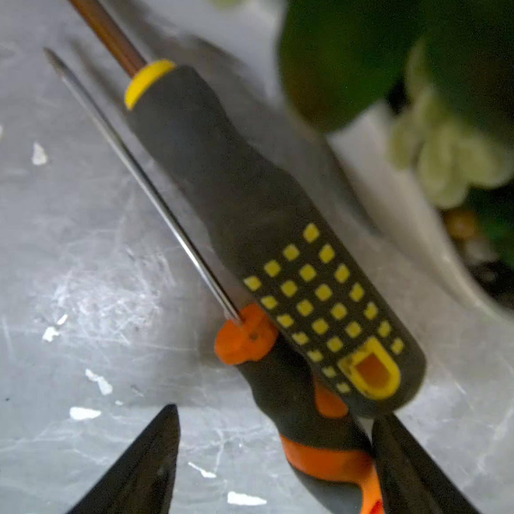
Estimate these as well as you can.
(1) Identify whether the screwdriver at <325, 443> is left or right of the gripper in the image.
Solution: right
